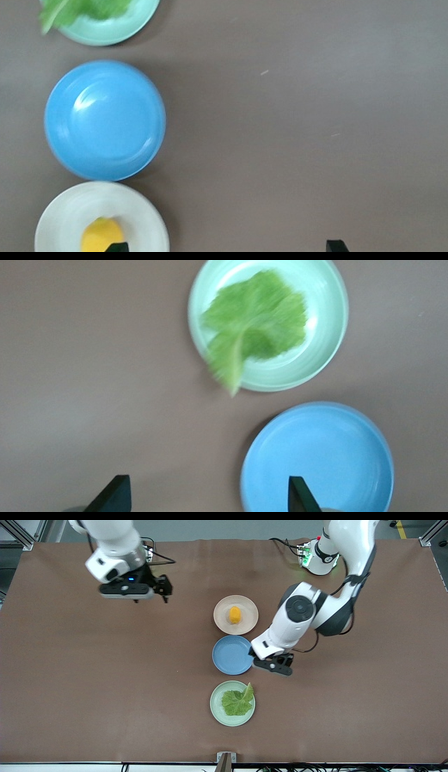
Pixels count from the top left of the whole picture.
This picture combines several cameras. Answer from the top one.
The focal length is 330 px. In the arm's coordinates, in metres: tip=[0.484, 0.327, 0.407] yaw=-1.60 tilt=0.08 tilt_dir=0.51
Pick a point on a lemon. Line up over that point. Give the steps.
Lemon: pixel (101, 239)
Spot straight below the gripper: (251, 149)
Error right in the image ≈ -0.240 m
Error up in the image ≈ -0.138 m
Image right, in the arm's axes = (cos(yaw), sin(yaw)) = (cos(-1.60), sin(-1.60)) = (-0.029, -1.000)
Image up, in the arm's axes = (-sin(yaw), cos(yaw)) = (1.000, -0.029)
Move = error right * image right + error up * image up = -0.240 * (-0.029, -1.000) + (-0.138) * (1.000, -0.029) = (-0.131, 0.244) m
Target = tip + move = (0.484, 0.327) + (-0.131, 0.244) = (0.353, 0.571) m
Distance to move = sqrt((-0.131)^2 + 0.244^2) = 0.277 m
Lined up to begin with (within 0.02 m)? 0.277 >= 0.02, so no
